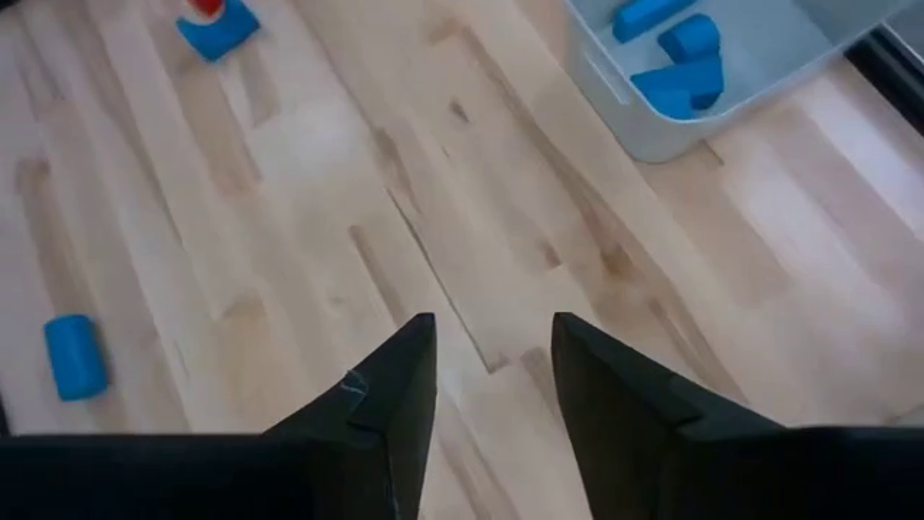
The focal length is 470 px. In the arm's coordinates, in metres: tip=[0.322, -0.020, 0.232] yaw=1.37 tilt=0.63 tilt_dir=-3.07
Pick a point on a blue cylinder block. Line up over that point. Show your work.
Blue cylinder block: at (77, 356)
Where the gripper would land: (539, 364)
Error right in the image ≈ -0.349 m
Error up in the image ≈ 0.005 m
Image right, in the arm's axes = (cos(yaw), sin(yaw)) = (cos(1.37), sin(1.37)) = (0.199, 0.980)
Image up, in the arm's axes = (-sin(yaw), cos(yaw)) = (-0.980, 0.199)
Move = error right × image right + error up × image up = -0.349 × (0.199, 0.980) + 0.005 × (-0.980, 0.199) = (-0.074, -0.341) m
Target = tip + move = (0.322, -0.020) + (-0.074, -0.341) = (0.248, -0.361) m
Length of the move = √((-0.074)² + (-0.341)²) = 0.349 m
Lined up already (within 0.02 m)? 0.349 ≥ 0.02, so no
